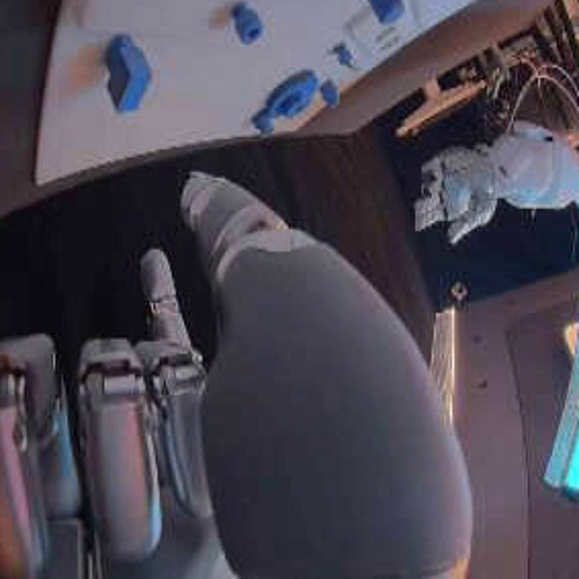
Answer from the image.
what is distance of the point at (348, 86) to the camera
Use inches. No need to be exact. 15 inches
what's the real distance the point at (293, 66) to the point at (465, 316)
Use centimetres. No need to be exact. 277 centimetres
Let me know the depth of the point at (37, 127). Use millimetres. 101 millimetres
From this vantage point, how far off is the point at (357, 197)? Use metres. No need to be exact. 1.62 metres
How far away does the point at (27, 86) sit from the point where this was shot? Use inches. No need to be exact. 3 inches
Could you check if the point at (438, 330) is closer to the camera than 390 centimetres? yep
